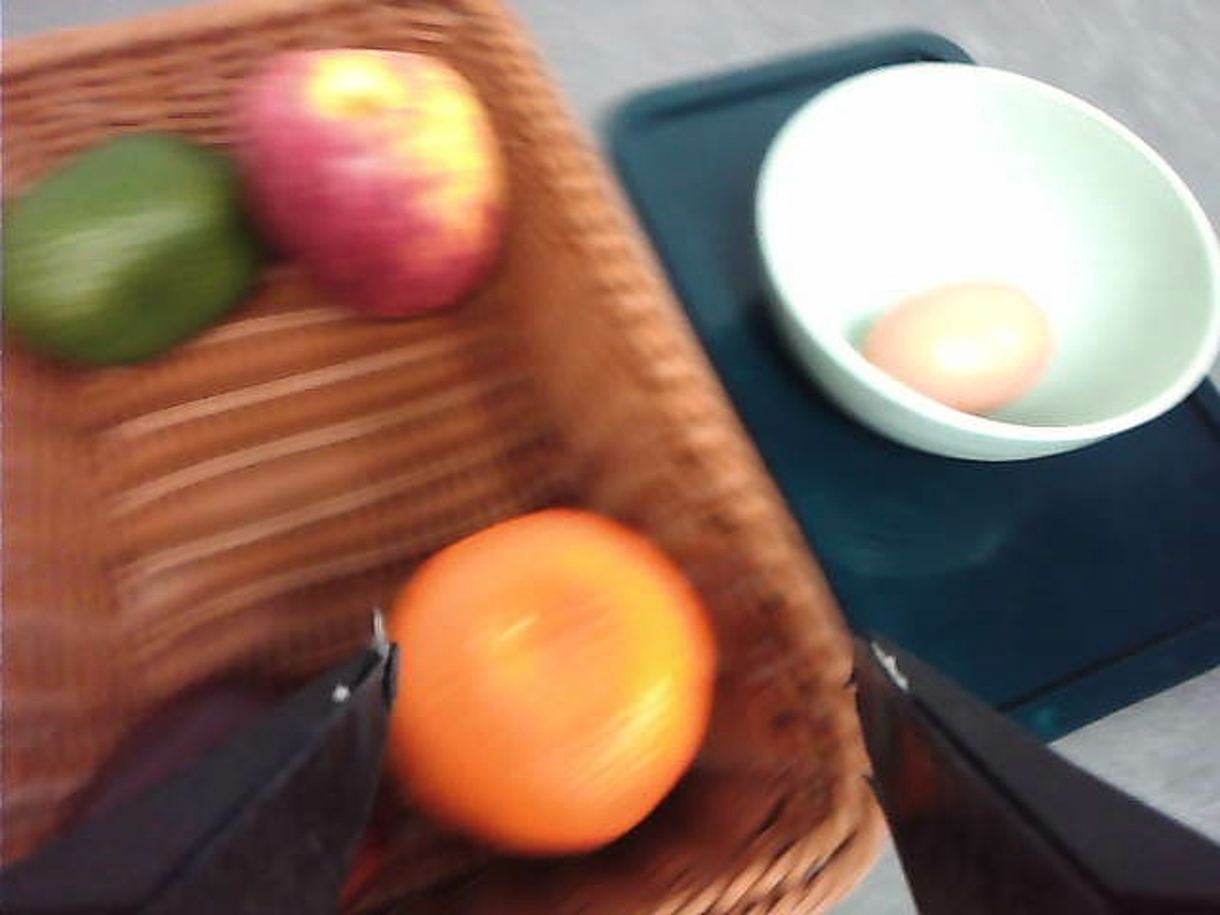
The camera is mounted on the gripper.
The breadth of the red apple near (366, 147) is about seventy-two millimetres.
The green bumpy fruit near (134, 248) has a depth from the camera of two hundred thirty-eight millimetres.
